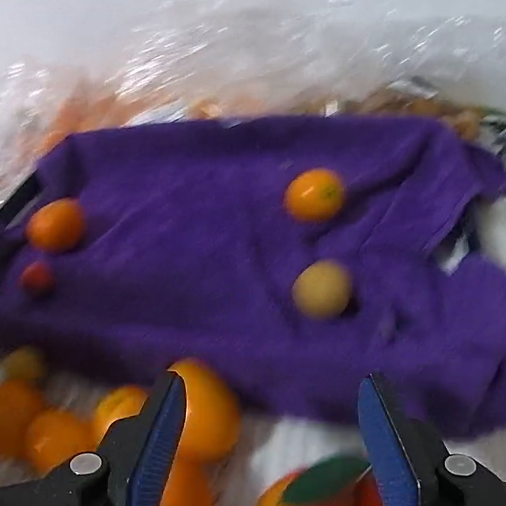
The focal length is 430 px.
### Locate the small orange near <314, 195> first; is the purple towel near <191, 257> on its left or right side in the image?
left

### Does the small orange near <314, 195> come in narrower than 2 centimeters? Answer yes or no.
no

